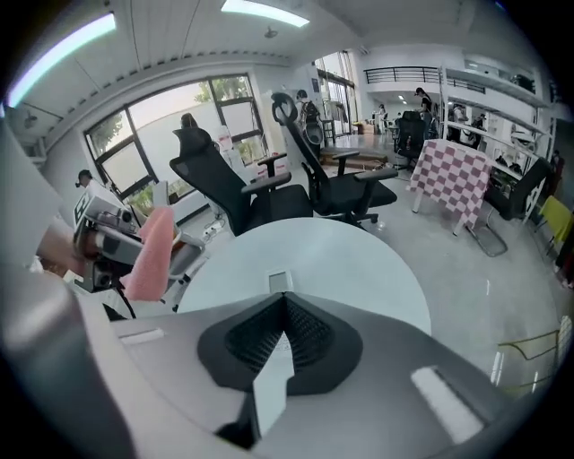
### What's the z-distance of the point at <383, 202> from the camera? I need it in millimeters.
Approx. 764 mm

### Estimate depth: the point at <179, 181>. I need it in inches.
Approx. 92 in

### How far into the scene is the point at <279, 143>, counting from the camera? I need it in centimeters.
Approx. 301 cm

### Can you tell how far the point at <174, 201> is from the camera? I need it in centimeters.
Approx. 230 cm

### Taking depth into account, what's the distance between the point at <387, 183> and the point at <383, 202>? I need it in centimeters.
Approx. 154 cm

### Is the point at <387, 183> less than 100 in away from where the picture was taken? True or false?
True

